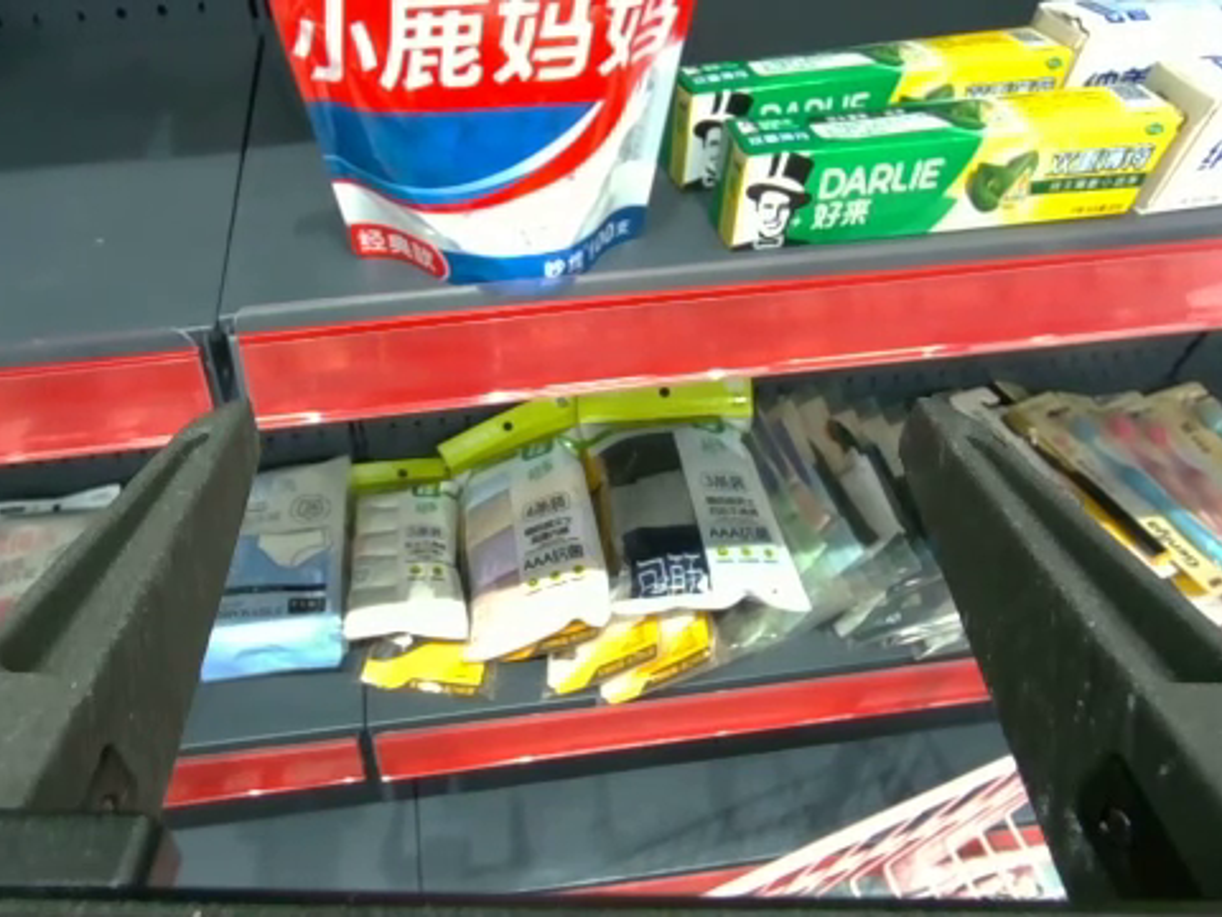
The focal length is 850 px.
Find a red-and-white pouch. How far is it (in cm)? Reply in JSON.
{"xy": [477, 115], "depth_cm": 27.9}
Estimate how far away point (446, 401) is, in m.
0.331
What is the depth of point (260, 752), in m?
0.660
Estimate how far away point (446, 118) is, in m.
0.279
